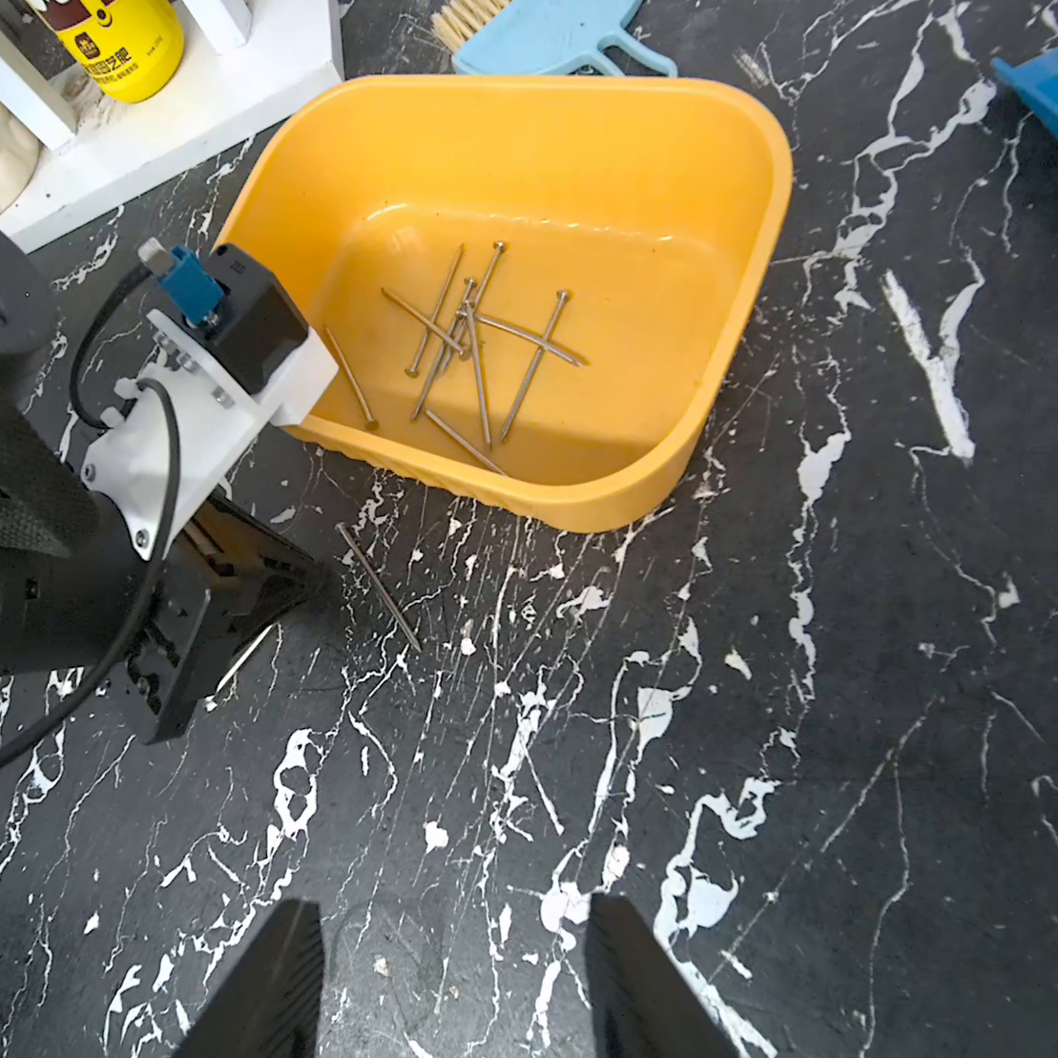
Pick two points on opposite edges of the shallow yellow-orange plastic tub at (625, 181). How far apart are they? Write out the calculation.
Actual span ≈ 17.0 cm
Opposite edges: (417, 478), (553, 78)
Span in pixels = sqrt((553 - 417)^2 + (478 - 78)^2) = 422 px
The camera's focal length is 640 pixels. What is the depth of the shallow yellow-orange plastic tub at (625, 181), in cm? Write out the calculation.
Distance = focal length * actual span / span in pixels = 640 * 17.0 / 422 = 25.8 cm
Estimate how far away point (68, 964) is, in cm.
30.9
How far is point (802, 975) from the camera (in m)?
0.209
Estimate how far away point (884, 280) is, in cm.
26.1
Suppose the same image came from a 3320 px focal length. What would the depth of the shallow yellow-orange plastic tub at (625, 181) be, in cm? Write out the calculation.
Distance = focal length * actual span / span in pixels = 3320 * 17.0 / 422 = 133.7 cm
